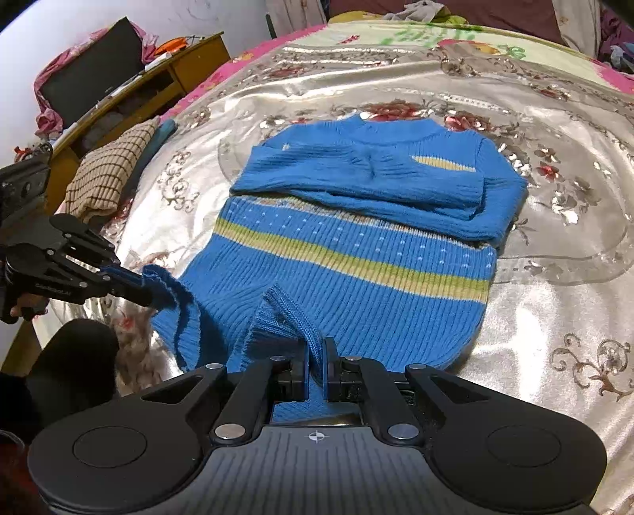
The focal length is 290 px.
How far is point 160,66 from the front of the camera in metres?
1.031

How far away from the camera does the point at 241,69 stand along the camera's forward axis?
810mm

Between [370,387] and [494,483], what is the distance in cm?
4.4

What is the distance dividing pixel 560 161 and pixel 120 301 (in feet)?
2.114

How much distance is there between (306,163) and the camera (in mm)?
366

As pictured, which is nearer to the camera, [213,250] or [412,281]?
[412,281]

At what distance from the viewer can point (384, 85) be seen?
503 millimetres

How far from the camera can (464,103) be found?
40.9 cm

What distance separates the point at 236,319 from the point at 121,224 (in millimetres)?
416

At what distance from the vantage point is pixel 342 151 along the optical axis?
0.349 m

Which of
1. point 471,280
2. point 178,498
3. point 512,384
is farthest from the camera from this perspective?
point 471,280

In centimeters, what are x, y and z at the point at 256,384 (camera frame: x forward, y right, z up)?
(7.7, -1.8, -3.2)

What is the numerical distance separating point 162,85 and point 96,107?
0.366m

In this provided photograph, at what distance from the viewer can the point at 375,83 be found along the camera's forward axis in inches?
20.30

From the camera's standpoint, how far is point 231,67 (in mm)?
850

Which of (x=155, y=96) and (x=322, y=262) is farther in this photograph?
(x=155, y=96)

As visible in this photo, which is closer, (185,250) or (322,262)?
(322,262)

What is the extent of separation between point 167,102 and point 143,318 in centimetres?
133.7

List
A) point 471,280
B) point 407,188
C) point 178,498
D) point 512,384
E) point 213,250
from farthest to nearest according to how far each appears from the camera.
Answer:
1. point 213,250
2. point 407,188
3. point 471,280
4. point 512,384
5. point 178,498

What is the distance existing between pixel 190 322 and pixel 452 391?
0.193 metres

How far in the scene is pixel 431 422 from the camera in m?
0.062

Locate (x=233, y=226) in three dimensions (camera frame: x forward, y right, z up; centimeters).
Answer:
(35.4, -10.6, 5.7)

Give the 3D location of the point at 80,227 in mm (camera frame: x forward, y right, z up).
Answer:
(227, -246, 45)
